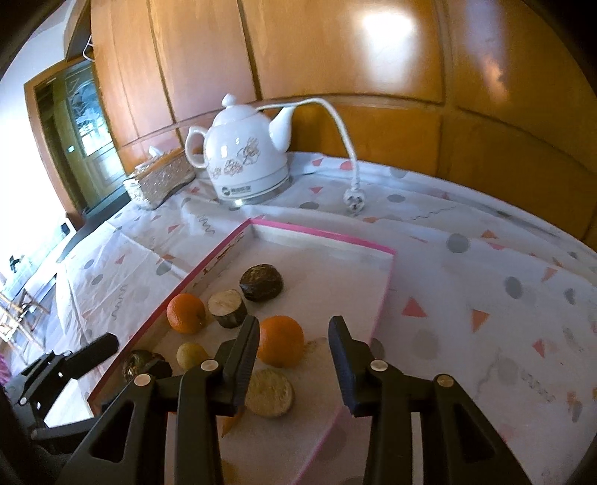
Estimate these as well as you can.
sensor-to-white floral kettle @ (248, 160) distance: 34 cm
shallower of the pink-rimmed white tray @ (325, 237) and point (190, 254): The pink-rimmed white tray @ (325, 237)
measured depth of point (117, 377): 16 cm
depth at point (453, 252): 23 cm
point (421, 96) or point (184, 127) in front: Point (421, 96)
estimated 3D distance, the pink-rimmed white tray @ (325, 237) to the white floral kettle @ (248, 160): 19 cm
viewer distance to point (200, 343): 20 cm
